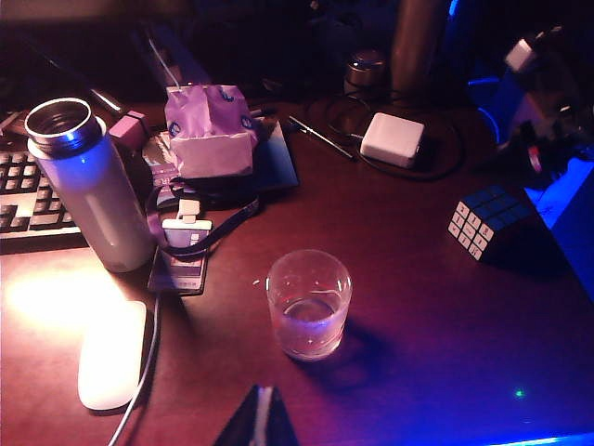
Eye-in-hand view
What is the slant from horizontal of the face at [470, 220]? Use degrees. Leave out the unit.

89

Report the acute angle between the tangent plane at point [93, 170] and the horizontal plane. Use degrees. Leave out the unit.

90

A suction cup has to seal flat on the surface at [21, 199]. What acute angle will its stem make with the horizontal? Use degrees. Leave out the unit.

84

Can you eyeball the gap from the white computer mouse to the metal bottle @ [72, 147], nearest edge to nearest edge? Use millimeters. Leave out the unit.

44

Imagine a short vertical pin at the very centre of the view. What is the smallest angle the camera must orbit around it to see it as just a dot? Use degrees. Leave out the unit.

39

